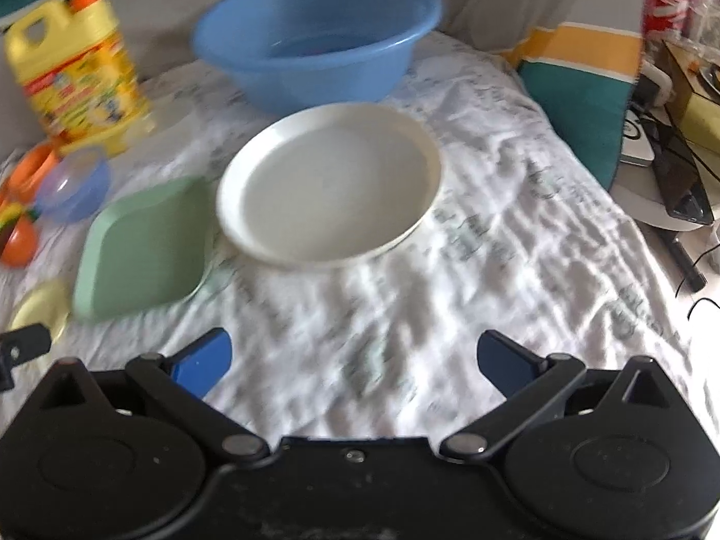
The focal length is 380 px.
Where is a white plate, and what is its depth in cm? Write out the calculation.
Pixel: (329, 184)
Edges: (219, 219), (440, 153)
Span in the image = √((440 - 219)² + (219 - 153)²) = 231 px
Physical span ≈ 18.9 cm
Distance = focal length × physical span / span in the image = 380 × 18.9 / 231 = 31.1 cm
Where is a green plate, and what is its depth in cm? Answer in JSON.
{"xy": [143, 245], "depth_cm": 31.0}
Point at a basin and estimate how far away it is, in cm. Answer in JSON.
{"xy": [317, 35], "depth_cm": 48.3}
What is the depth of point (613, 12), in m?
0.29
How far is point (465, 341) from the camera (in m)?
0.22
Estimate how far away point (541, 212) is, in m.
0.28
